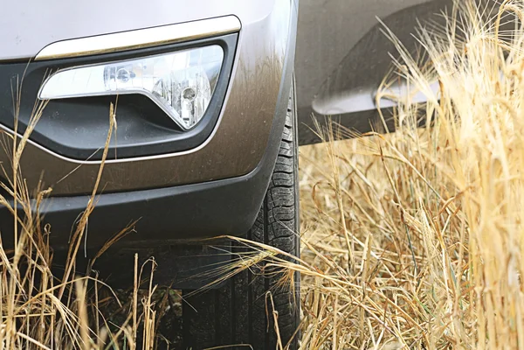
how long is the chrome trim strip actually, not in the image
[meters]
0.38 m
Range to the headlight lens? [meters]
2.09 m
